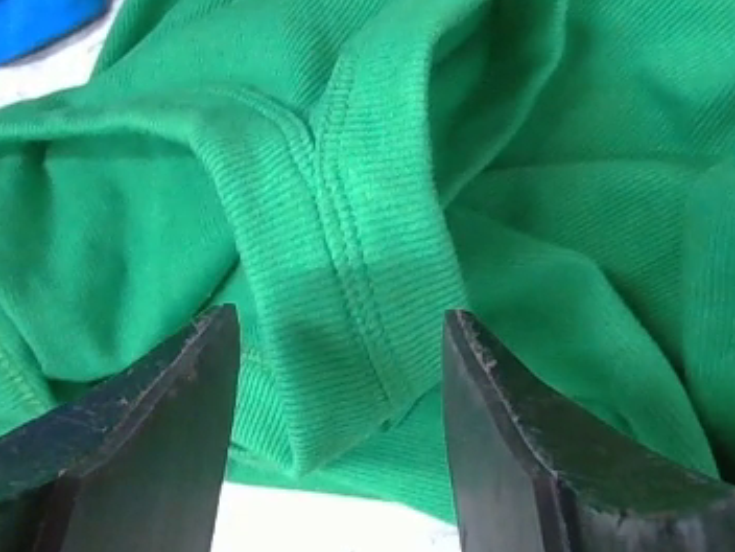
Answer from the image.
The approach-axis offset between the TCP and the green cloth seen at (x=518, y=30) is 94 mm.
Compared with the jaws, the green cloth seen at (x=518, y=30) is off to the right.
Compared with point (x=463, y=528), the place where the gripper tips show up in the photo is higher.
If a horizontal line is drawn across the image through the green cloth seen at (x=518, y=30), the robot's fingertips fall below it.
